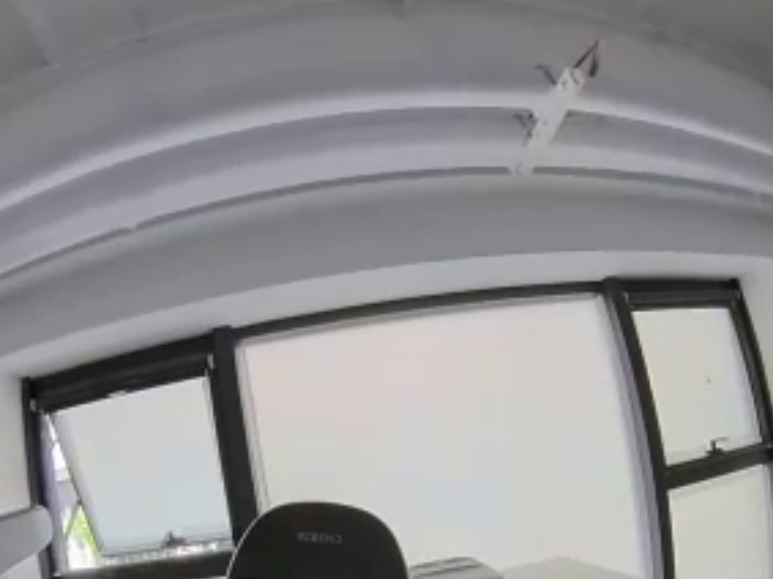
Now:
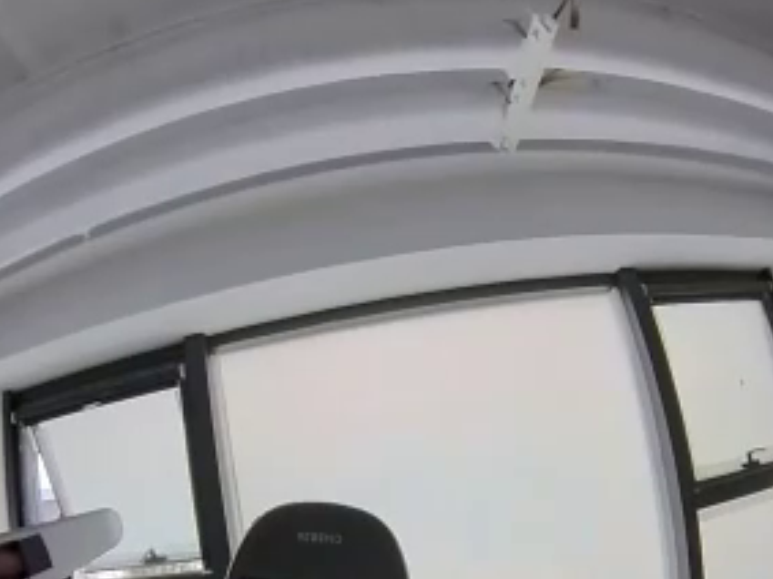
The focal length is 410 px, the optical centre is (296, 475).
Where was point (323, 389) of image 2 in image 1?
[341, 380]
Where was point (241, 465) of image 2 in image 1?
[267, 451]
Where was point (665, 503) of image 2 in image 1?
[639, 486]
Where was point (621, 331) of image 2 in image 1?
[604, 333]
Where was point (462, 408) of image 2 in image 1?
[466, 399]
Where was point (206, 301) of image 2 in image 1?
[233, 299]
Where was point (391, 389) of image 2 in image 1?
[403, 381]
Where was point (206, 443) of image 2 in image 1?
[236, 430]
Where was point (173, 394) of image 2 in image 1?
[200, 383]
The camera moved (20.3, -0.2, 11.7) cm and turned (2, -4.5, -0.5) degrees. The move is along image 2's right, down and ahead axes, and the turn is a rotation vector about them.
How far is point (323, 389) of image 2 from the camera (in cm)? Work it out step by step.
Match in image 1: (341, 380)
Lens distortion: small
Without the rotation = (341, 380) rotated by (-2, 4.5, 0.5) degrees = (374, 394)
Shift in x = 374 - 323 = 51 px
Pixels from centre = 374 - 296 = 78 px
Depth = (focal length * move right - pixels from centre * move ahead) / shift = (410 * 20.3 - 78 * 11.7) / 51 = (8323 - 912.6) / 51 = 7410.4 / 51 = 145.3 cm
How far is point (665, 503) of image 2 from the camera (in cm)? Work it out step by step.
Match in image 1: (639, 486)
Lens distortion: too large to triangulate
Estimated depth ≈ 119.0 cm
